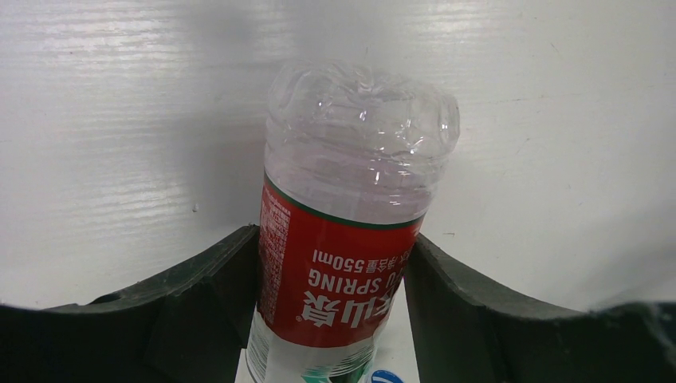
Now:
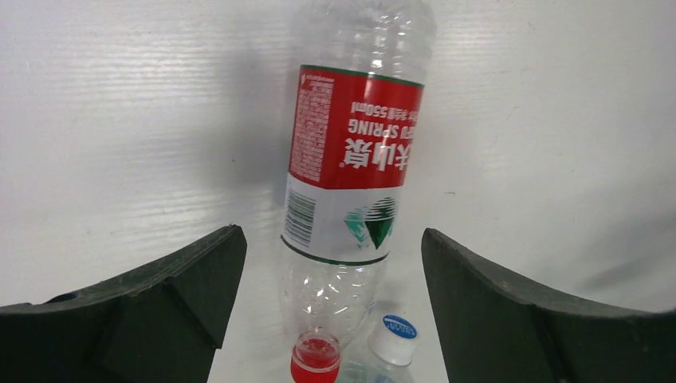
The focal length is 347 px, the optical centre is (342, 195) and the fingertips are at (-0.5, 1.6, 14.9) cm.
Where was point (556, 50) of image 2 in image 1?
[577, 75]
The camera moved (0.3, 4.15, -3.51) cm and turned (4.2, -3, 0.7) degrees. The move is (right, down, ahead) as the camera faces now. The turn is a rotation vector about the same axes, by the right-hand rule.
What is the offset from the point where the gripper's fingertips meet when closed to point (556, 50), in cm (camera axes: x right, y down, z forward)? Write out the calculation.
Same point in image 1: (577, 75)
Lens distortion: small
Corrected for the turn = (577, 75) rotated by (-4.2, 3, -0.7) degrees = (597, 96)
Disparity in y = 96 - 50 = 46 px
Pixels from centre = 96 - 195 = -99 px
Depth = (focal length × move down - pixels from centre × move ahead) / disparity = (347 × 4.15 - (-99) × (-3.51)) / 46 = (1440.05 - 347.49) / 46 = 1092.56 / 46 = 23.8 cm
Right of the camera ≈ 14.9 cm
Down from the camera ≈ -10.0 cm
Offset = (right, down, depth) - fingertips = (14.9, -10.0, 23.8) - (-0.5, 1.6, 14.9) = (15.4, -11.6, 8.9) cm
Between the fingers? no
